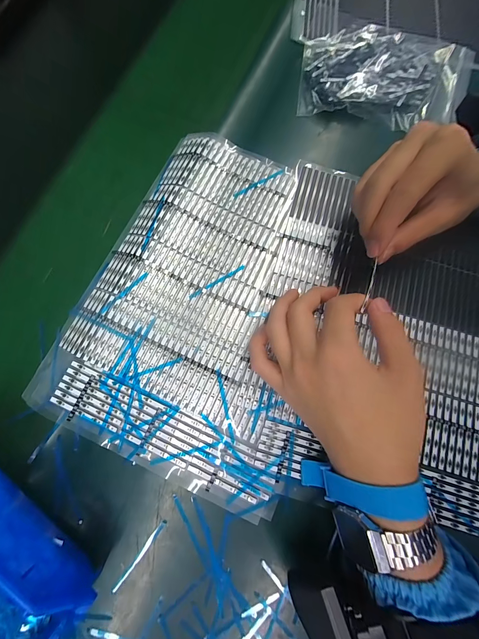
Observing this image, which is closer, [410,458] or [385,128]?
[410,458]

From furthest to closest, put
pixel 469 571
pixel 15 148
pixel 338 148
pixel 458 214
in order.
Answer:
1. pixel 15 148
2. pixel 338 148
3. pixel 458 214
4. pixel 469 571

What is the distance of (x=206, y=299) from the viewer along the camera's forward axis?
9.89 inches

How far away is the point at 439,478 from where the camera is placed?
242mm

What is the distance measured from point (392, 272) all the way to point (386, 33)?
285 millimetres

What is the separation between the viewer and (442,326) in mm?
277

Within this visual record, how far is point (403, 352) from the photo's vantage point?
0.196 meters

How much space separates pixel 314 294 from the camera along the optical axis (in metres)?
0.235

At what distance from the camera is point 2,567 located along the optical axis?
0.450 ft

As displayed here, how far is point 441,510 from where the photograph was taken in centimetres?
23.8

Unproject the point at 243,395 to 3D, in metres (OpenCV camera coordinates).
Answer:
(0.000, 0.066, 0.235)

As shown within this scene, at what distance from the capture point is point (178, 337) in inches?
9.43

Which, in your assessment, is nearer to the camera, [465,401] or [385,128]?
[465,401]

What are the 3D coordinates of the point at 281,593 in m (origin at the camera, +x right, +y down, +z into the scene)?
(0.030, 0.210, 0.208)

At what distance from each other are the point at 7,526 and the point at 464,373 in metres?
0.380

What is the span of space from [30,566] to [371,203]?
1.121 feet

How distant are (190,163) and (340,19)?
0.256m

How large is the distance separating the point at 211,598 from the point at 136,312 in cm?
23.2

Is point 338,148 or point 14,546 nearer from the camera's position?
point 14,546

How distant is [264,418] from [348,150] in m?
0.301

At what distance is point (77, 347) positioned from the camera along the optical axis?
22.3 centimetres

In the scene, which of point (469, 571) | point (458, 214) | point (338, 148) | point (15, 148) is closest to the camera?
point (469, 571)

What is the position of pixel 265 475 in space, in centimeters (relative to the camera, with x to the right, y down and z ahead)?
(1.8, 12.7, 22.3)
